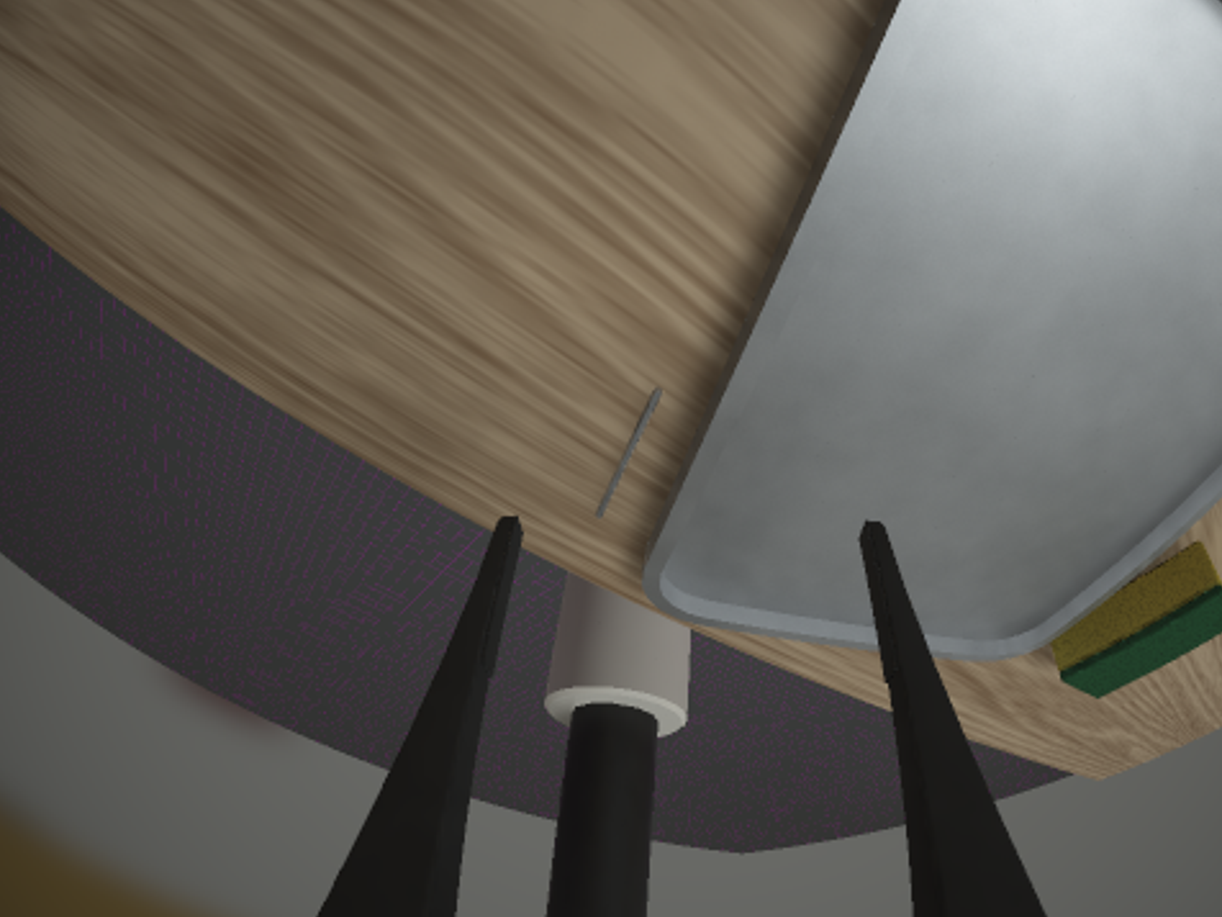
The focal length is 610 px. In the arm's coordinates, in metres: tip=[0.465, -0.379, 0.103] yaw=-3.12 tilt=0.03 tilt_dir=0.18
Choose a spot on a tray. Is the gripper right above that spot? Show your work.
Tray: at (1030, 278)
Where the gripper would land: (699, 345)
Offset right in the picture ~ 0.096 m
Offset up in the picture ~ 0.034 m
Picture right, in the arm's axes = (cos(yaw), sin(yaw)) = (cos(-3.12), sin(-3.12)) = (-1.000, -0.022)
Picture up, in the arm's axes = (-sin(yaw), cos(yaw)) = (0.022, -1.000)
Move = offset right * picture right + offset up * picture up = 0.096 * (-1.000, -0.022) + 0.034 * (0.022, -1.000) = (-0.095, -0.036) m
Target = tip + move = (0.465, -0.379) + (-0.095, -0.036) = (0.370, -0.415) m
Length of the move = sqrt((-0.095)**2 + (-0.036)**2) = 0.102 m
Lined up (within 0.02 m)? 0.102 >= 0.02, so no
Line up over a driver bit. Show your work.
Driver bit: at (630, 450)
Where the gripper would land: (699, 345)
Offset right in the picture ~ -0.023 m
Offset up in the picture ~ -0.043 m
Picture right, in the arm's axes = (cos(yaw), sin(yaw)) = (cos(-3.12), sin(-3.12)) = (-1.000, -0.022)
Picture up, in the arm's axes = (-sin(yaw), cos(yaw)) = (0.022, -1.000)
Move = offset right * picture right + offset up * picture up = -0.023 * (-1.000, -0.022) + (-0.043) * (0.022, -1.000) = (0.022, 0.044) m
Target = tip + move = (0.465, -0.379) + (0.022, 0.044) = (0.487, -0.335) m
Length of the move = sqrt(0.022**2 + 0.044**2) = 0.049 m
Lined up to begin with (within 0.02 m)? 0.049 >= 0.02, so no
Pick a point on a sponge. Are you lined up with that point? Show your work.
Sponge: at (1146, 625)
Where the gripper would land: (699, 345)
Offset right in the picture ~ 0.243 m
Offset up in the picture ~ -0.135 m
Picture right, in the arm's axes = (cos(yaw), sin(yaw)) = (cos(-3.12), sin(-3.12)) = (-1.000, -0.022)
Picture up, in the arm's axes = (-sin(yaw), cos(yaw)) = (0.022, -1.000)
Move = offset right * picture right + offset up * picture up = 0.243 * (-1.000, -0.022) + (-0.135) * (0.022, -1.000) = (-0.246, 0.130) m
Target = tip + move = (0.465, -0.379) + (-0.246, 0.130) = (0.219, -0.249) m
Length of the move = sqrt((-0.246)**2 + 0.130**2) = 0.278 m
Lined up (within 0.02 m)? 0.278 >= 0.02, so no
